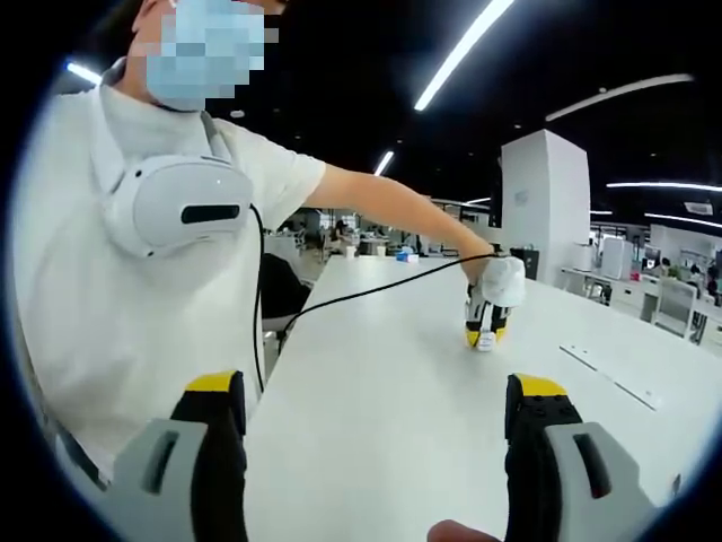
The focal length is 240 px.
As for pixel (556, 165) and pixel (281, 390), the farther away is pixel (556, 165).
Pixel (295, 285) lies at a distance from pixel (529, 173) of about 10 ft.
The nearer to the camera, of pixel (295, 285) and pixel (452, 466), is pixel (452, 466).
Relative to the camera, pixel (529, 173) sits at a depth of 8 ft.
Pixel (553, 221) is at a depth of 7 ft.
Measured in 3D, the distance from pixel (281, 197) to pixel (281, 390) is 1 ft.
